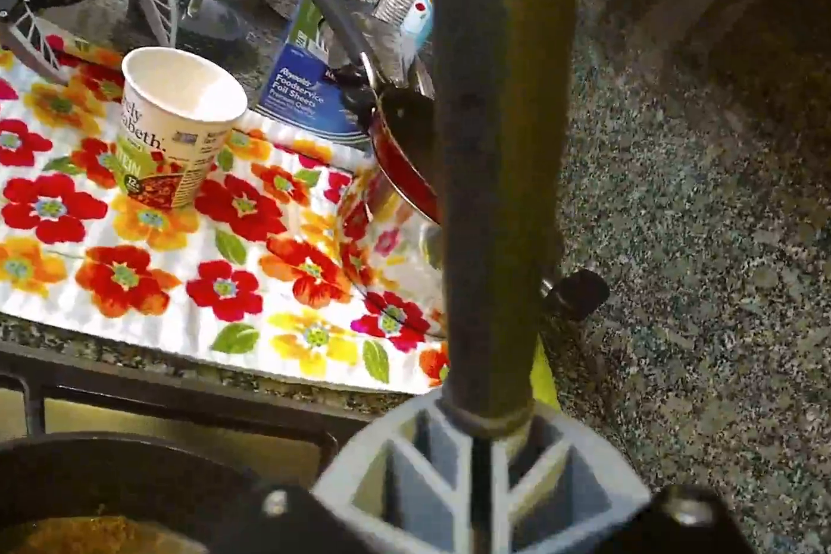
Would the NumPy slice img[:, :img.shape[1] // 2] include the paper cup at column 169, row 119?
yes
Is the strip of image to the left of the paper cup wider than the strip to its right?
no
